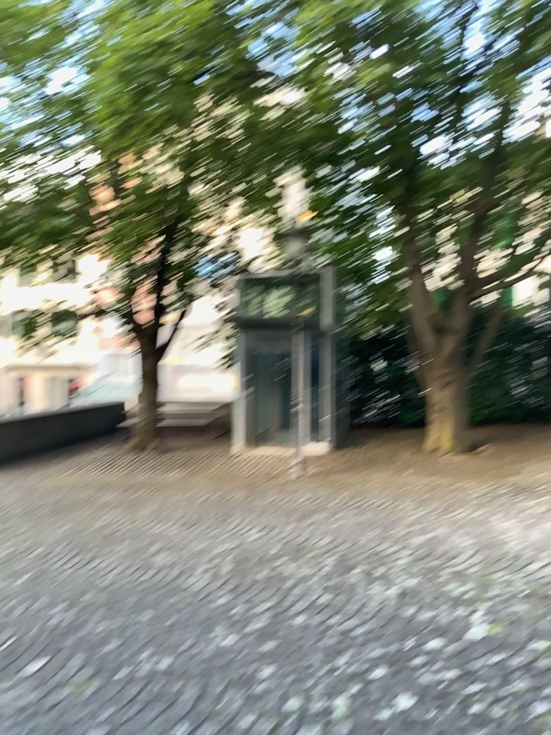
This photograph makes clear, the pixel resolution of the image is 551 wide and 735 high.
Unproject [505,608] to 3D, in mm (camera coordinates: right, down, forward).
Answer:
(1258, 1358, 3320)

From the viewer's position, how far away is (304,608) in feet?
11.7

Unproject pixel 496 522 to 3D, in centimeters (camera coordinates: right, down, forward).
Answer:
(170, 125, 465)

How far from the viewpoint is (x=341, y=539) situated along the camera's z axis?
15.2 feet

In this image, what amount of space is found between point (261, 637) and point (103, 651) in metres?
0.82

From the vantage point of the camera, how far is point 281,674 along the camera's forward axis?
278 centimetres

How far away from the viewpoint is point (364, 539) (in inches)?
180

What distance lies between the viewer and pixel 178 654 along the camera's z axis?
3.08 metres

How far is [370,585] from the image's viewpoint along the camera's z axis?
3.82m

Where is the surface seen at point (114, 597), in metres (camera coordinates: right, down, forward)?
(-1.02, 1.53, 3.91)

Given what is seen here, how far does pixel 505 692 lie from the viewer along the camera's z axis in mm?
2492

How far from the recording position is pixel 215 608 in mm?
3654

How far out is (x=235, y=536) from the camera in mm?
4859

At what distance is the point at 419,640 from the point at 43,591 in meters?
2.51
